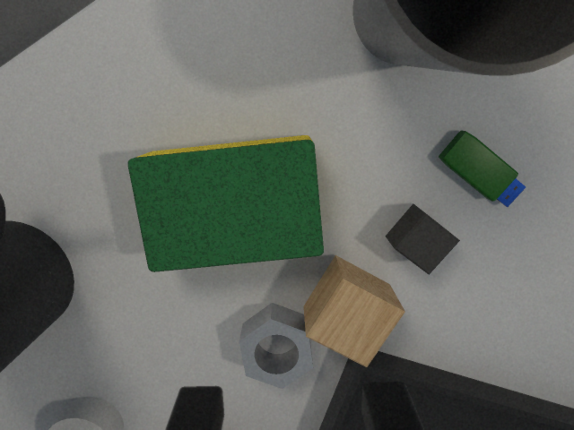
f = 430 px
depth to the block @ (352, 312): 22cm.
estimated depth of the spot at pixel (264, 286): 25cm.
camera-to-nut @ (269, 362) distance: 25cm.
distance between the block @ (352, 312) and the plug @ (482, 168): 10cm.
